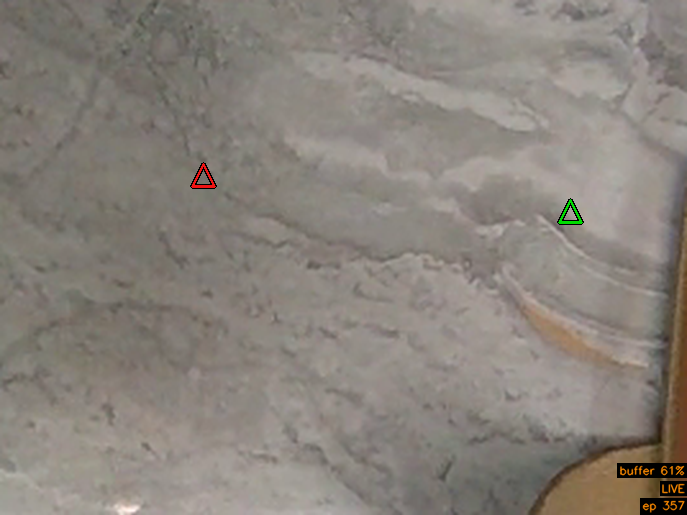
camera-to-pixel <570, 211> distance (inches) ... 5.4
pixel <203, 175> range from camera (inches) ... 4.9
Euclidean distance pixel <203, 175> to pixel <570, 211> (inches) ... 2.0
